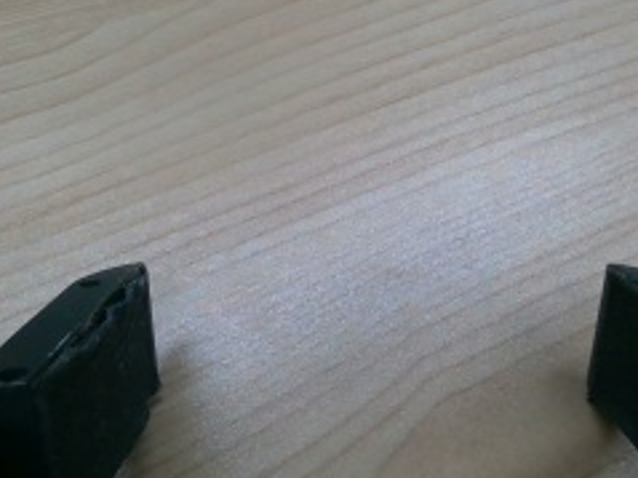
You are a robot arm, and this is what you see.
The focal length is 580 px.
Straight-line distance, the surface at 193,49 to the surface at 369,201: 6.2 centimetres.
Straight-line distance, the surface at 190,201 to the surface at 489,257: 6.3 centimetres.
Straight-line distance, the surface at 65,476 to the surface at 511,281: 8.4 centimetres.
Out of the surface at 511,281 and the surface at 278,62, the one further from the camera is the surface at 278,62.
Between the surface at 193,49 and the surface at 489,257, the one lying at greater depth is the surface at 193,49.
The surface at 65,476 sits 6.5 centimetres from the camera.
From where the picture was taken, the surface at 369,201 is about 12.3 centimetres away.
